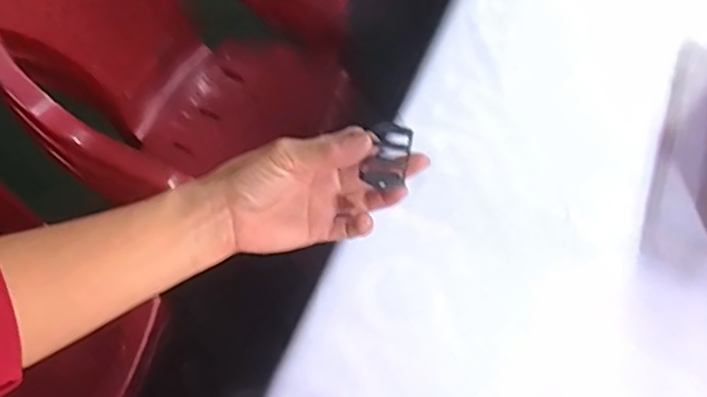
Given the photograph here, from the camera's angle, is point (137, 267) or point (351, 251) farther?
point (351, 251)

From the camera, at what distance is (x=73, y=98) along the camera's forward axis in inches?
35.89

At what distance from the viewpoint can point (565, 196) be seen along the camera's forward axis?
0.69 m

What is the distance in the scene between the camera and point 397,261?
62.3cm

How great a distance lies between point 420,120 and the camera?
0.73 m

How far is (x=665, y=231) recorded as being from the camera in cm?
69.0

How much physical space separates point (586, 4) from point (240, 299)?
0.73 m

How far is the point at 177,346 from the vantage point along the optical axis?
1.05 m

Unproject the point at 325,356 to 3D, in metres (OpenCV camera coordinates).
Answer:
(-0.028, 0.154, 0.574)

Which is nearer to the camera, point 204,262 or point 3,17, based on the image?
point 204,262

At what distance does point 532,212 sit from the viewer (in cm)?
67.7

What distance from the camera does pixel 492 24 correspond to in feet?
2.69

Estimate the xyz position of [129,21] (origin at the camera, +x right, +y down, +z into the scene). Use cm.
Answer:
(-38.1, -30.0, 100.8)

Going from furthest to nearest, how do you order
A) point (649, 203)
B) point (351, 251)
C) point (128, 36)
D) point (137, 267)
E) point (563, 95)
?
point (128, 36)
point (563, 95)
point (649, 203)
point (351, 251)
point (137, 267)

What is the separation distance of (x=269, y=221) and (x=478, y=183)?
1.156 feet

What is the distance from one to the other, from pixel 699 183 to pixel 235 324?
2.454 feet

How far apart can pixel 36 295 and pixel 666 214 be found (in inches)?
25.68

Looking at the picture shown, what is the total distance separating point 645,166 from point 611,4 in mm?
281

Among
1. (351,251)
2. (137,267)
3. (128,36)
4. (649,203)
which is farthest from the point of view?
(128,36)

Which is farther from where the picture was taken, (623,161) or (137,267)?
(623,161)

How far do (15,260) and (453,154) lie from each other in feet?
1.61

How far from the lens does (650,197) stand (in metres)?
0.71

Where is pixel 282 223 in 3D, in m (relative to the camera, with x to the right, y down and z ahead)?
(-0.048, 0.017, 0.397)
